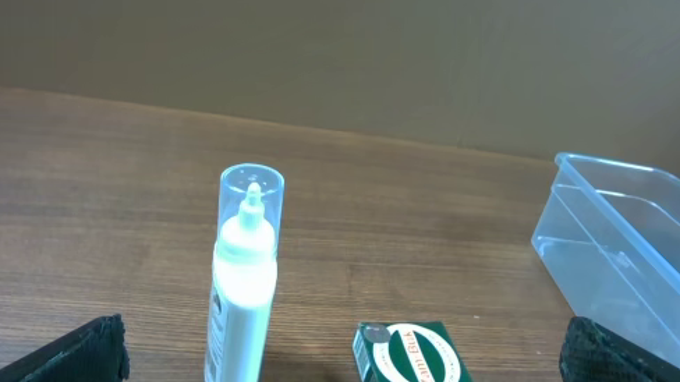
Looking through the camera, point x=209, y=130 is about 0.554 m away.
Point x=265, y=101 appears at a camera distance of 0.596 m.
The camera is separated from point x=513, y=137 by 0.658 m.
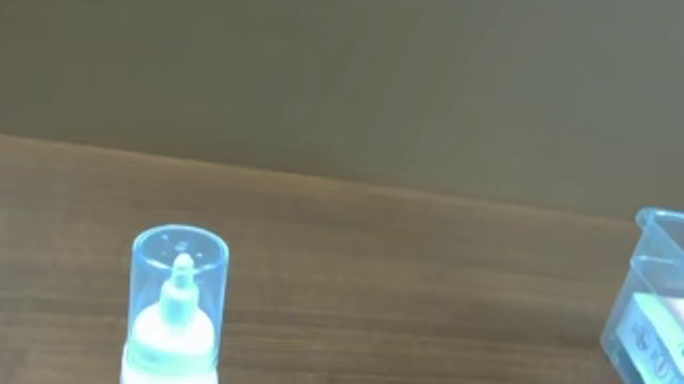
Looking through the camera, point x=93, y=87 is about 0.572 m away.
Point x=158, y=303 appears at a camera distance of 0.197 m.
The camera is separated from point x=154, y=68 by 0.572 m.
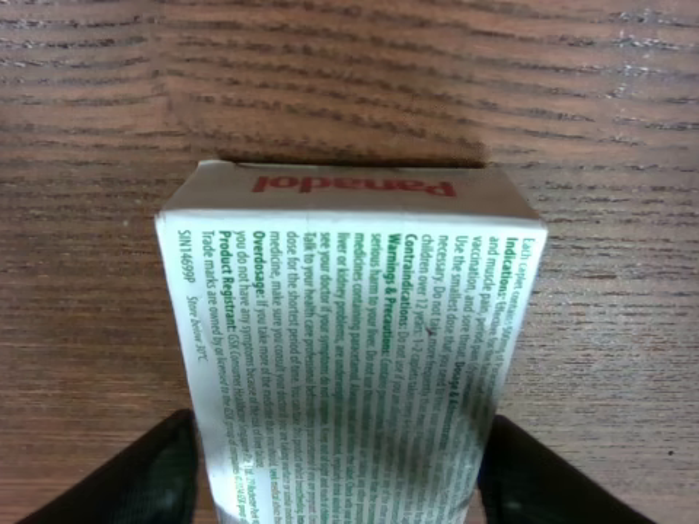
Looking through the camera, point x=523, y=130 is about 0.079 m away.
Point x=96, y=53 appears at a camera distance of 0.072 m.
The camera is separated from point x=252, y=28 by 0.071 m.
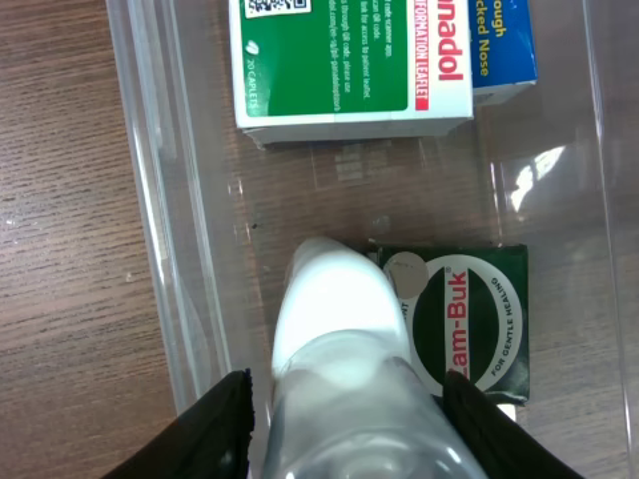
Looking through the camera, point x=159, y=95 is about 0.186 m away.
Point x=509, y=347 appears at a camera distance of 0.171 m.
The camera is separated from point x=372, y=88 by 0.090 m.
